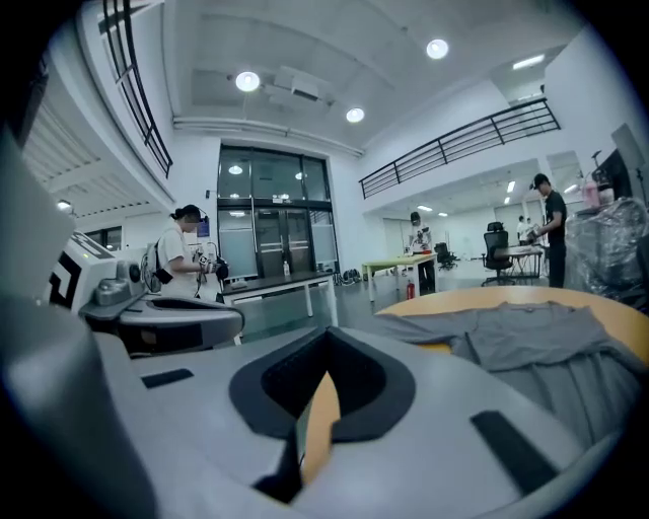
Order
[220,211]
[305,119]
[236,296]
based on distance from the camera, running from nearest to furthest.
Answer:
[236,296], [220,211], [305,119]

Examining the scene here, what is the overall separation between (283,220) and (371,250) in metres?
3.384

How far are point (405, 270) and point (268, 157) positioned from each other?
7.143 meters

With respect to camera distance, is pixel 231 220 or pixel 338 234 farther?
pixel 338 234

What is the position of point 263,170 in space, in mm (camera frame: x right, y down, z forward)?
(-1926, -2505, 4094)

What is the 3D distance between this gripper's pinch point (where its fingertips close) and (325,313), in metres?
2.600

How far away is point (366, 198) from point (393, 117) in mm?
2965

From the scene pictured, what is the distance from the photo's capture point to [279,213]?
4.247 metres

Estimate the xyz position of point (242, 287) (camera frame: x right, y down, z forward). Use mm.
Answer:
(-836, 334, 1392)

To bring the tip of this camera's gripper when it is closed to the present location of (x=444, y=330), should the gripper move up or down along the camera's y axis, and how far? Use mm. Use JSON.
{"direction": "down", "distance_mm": 158}

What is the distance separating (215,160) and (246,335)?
4144 mm

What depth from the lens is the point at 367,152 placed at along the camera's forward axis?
5090mm

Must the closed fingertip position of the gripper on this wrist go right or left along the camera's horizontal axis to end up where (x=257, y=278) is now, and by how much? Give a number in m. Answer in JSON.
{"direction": "left", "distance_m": 1.868}

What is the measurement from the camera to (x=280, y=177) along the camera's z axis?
4.389 m

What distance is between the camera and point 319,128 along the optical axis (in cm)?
444.1

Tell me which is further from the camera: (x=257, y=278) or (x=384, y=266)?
(x=257, y=278)

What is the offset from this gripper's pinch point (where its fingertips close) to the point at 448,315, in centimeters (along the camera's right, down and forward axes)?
(40.4, 15.0, 29.7)

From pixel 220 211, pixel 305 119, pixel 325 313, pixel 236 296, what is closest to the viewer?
pixel 236 296

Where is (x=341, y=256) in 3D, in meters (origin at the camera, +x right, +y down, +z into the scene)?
(0.470, 0.103, 5.064)

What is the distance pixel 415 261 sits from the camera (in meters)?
2.006

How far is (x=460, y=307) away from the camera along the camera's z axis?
0.442 metres

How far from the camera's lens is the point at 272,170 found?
13.932 ft

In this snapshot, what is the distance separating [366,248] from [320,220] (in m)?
1.978

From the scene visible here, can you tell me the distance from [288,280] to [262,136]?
453.4 centimetres

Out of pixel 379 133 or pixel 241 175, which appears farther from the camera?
pixel 379 133

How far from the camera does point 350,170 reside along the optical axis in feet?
17.499

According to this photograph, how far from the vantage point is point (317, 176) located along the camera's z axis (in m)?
5.085
